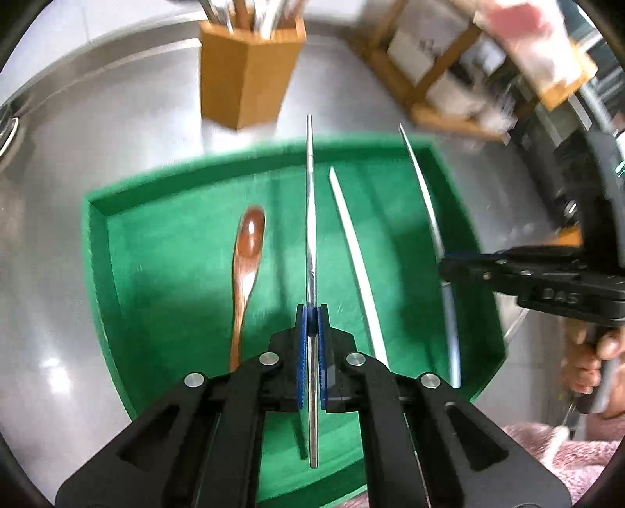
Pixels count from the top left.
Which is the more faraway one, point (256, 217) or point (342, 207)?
point (342, 207)
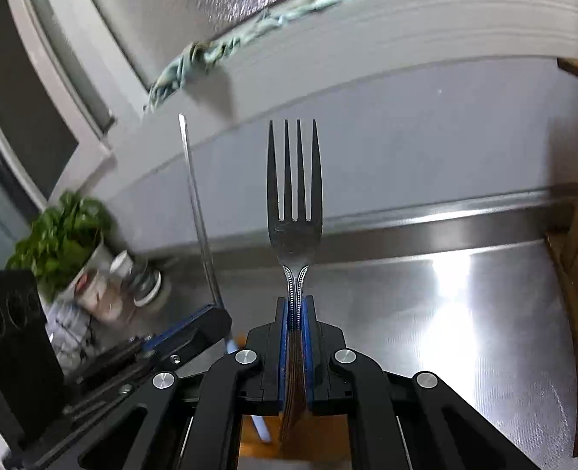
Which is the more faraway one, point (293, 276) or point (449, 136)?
point (449, 136)
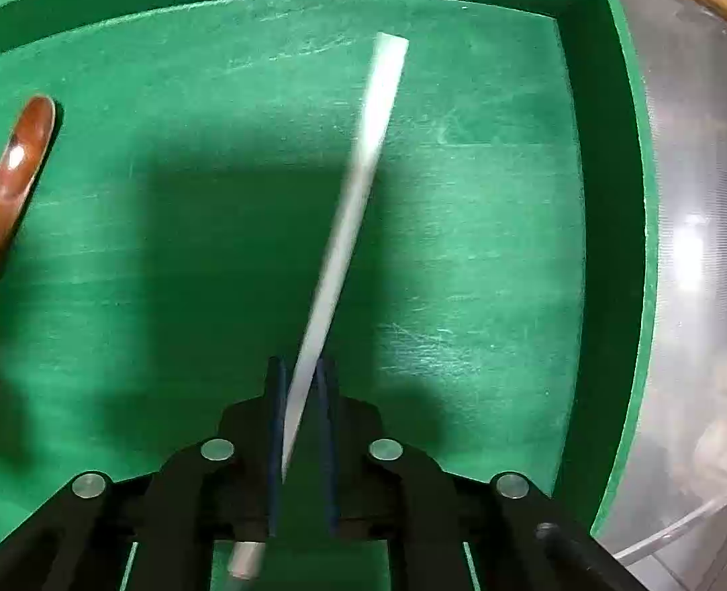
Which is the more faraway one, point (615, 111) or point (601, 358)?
point (601, 358)
